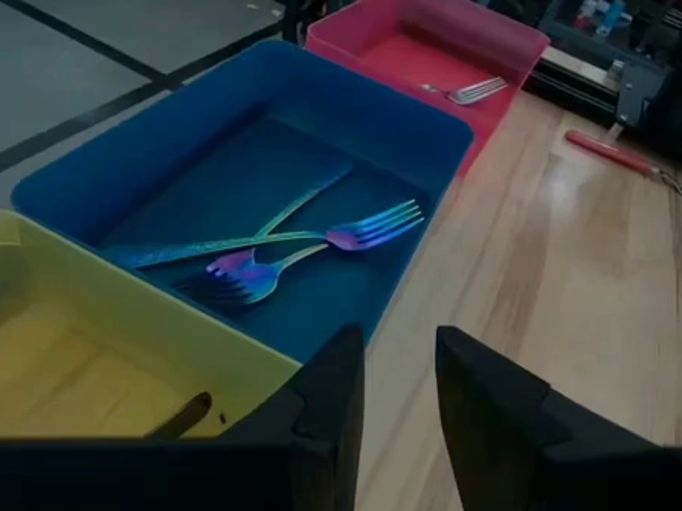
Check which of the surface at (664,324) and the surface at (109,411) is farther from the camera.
the surface at (664,324)

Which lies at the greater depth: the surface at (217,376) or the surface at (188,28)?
the surface at (188,28)

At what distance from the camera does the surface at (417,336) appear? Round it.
31 centimetres

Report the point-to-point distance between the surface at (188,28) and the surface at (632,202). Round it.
224 centimetres

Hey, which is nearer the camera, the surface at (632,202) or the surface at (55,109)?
the surface at (632,202)

